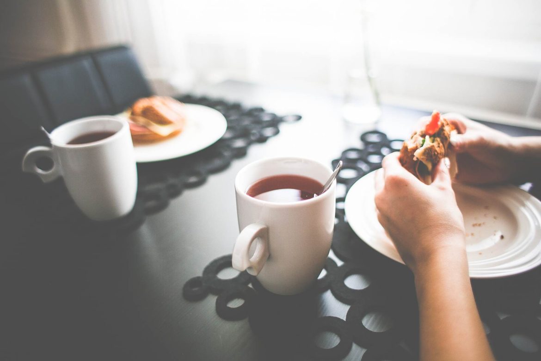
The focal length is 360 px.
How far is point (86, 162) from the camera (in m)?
0.56
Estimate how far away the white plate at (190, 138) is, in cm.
81.9
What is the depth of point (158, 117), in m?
0.84
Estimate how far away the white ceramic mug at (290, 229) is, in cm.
38.3
